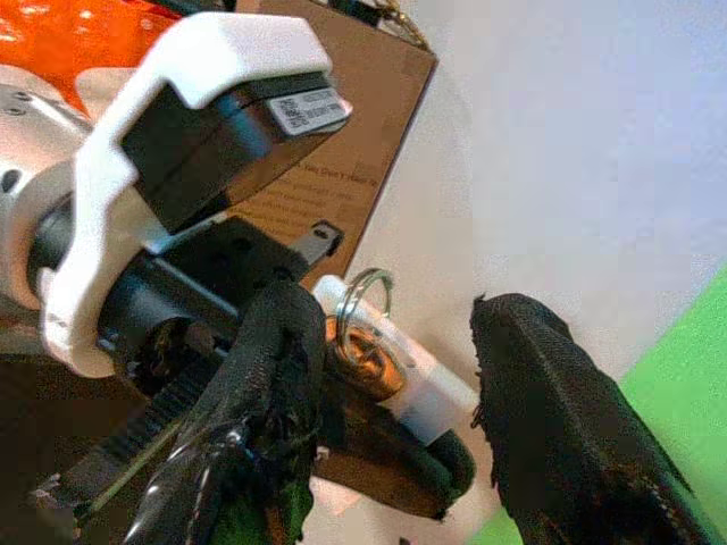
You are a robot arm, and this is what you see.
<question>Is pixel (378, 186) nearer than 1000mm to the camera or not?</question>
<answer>Yes.</answer>
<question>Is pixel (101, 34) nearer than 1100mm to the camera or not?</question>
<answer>Yes.</answer>
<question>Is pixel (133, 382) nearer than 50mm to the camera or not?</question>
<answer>No.</answer>
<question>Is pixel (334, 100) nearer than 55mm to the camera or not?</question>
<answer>No.</answer>
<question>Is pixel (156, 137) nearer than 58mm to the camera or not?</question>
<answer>No.</answer>
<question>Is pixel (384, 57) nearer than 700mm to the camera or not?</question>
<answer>Yes.</answer>
